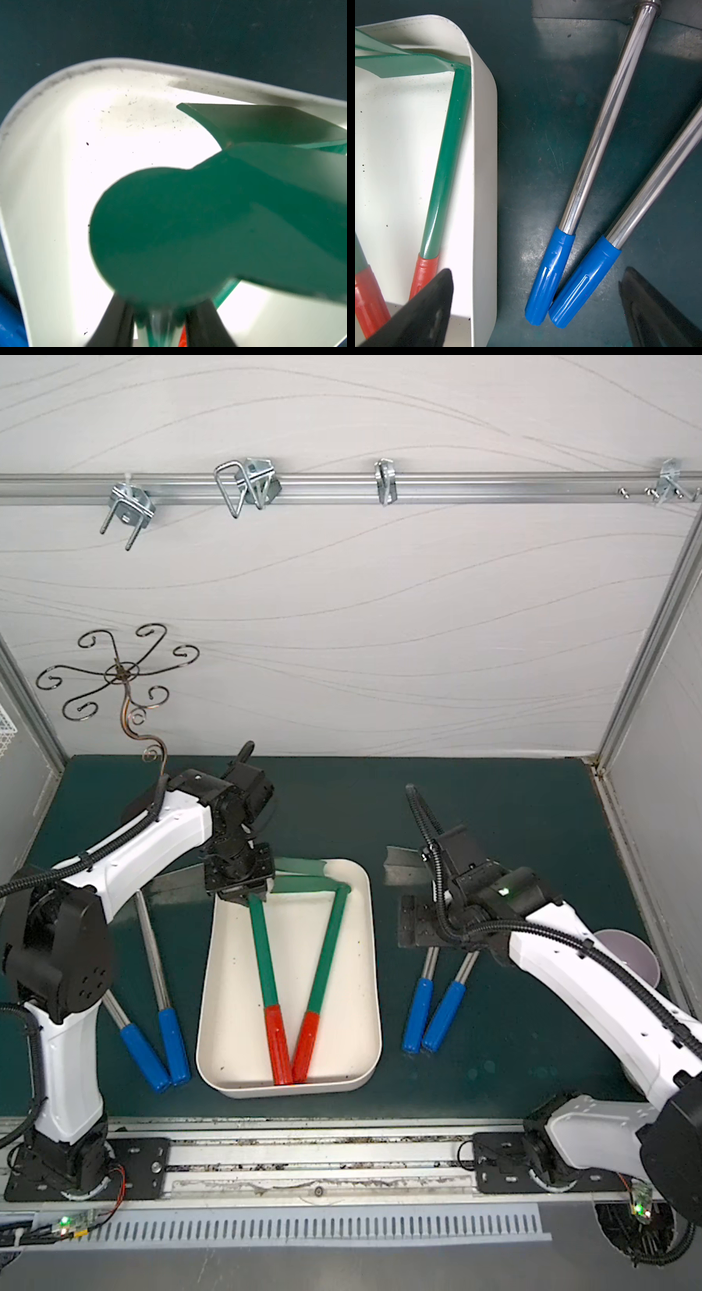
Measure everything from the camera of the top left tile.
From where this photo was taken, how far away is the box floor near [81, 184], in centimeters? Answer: 15.7
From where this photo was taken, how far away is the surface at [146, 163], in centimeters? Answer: 15.7
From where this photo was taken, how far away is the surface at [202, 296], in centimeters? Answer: 6.5
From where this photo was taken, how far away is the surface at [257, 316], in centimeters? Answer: 29.3
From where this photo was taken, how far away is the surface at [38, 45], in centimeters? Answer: 11.3
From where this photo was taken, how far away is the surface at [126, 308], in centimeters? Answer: 7.0
